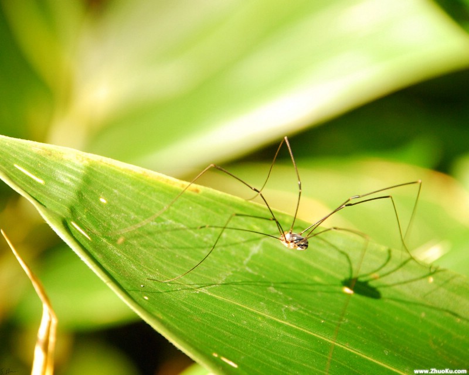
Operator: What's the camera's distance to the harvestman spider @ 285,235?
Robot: The depth is 0.110 m.
